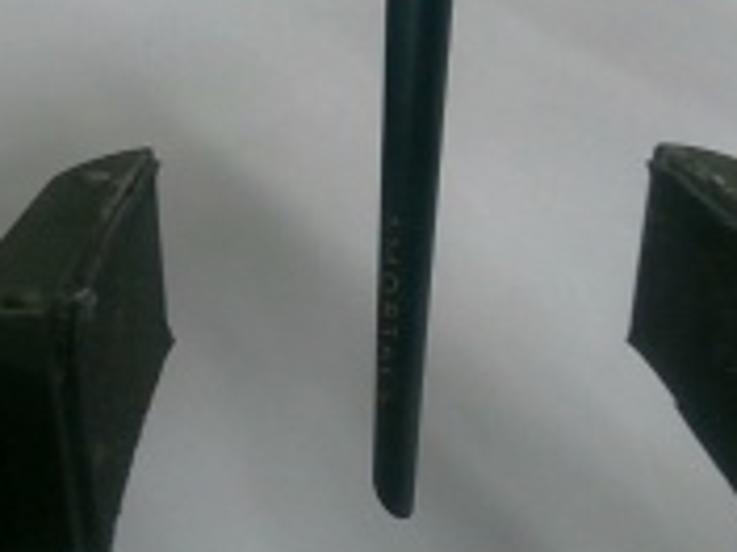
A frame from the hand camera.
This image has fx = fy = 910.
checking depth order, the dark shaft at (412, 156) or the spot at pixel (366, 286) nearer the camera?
The dark shaft at (412, 156)
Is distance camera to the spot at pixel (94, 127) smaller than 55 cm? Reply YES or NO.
YES
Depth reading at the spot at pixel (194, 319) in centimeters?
Around 21.2 cm
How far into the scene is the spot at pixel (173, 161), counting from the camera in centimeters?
Around 25.1 cm
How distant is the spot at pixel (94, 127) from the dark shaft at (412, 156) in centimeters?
Around 19.9 cm
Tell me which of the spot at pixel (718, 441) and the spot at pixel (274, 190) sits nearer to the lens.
The spot at pixel (718, 441)
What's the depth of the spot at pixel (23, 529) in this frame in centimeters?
Around 7.7 cm
